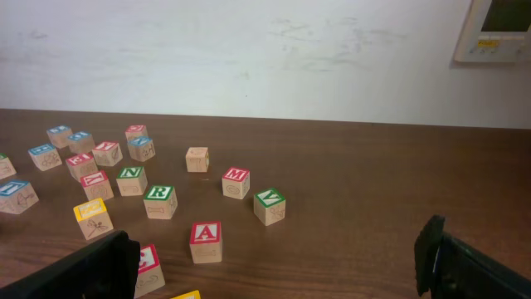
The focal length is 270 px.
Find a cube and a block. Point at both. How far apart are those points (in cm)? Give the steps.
Cube: at (19, 198), depth ~ 34.6 cm
Block: at (91, 213), depth ~ 30.8 cm
Gap across the image ~ 11.9 cm
Depth gap = 34.6 - 30.8 = 3.8 cm
Straight-line distance = sqrt(gap across the image**2 + depth gap**2) = sqrt(11.9**2 + 3.8**2) = 12.5 cm
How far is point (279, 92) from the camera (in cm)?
59.4
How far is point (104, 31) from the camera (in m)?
0.561
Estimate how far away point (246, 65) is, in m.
0.571
